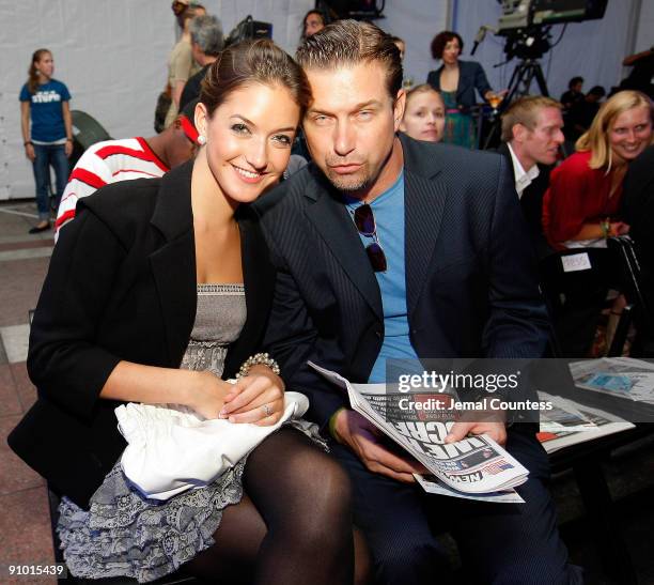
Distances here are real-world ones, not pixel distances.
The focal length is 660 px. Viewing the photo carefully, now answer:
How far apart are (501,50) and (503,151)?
22.1 ft

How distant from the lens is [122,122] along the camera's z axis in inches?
315

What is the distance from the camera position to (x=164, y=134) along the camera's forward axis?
2.61 m

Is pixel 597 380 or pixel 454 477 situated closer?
pixel 454 477

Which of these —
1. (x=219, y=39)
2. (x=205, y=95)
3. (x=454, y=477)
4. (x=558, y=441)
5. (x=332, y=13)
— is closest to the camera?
(x=454, y=477)

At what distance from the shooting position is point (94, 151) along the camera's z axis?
2506 mm

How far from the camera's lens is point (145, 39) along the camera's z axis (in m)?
7.82

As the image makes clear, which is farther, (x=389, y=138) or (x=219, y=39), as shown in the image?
(x=219, y=39)

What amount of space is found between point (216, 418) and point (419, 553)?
0.59 meters

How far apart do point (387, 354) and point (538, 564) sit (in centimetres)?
68

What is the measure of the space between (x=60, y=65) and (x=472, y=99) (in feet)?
15.3

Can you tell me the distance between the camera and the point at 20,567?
214cm

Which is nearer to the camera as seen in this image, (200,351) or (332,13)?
(200,351)

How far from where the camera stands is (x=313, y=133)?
6.01ft

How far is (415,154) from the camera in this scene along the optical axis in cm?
202

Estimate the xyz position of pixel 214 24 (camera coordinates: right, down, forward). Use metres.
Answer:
(-0.75, -1.77, 4.34)

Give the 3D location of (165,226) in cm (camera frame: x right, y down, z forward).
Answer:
(-40, -16, 163)

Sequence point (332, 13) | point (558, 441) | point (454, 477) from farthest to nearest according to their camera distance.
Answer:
1. point (332, 13)
2. point (558, 441)
3. point (454, 477)

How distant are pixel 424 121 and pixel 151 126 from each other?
5248mm

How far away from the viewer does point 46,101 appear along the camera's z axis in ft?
22.9

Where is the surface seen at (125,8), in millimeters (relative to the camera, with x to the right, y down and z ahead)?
(-2330, -3288, 7594)

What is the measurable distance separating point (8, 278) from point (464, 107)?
4649 millimetres

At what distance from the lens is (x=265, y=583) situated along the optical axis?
4.42 feet
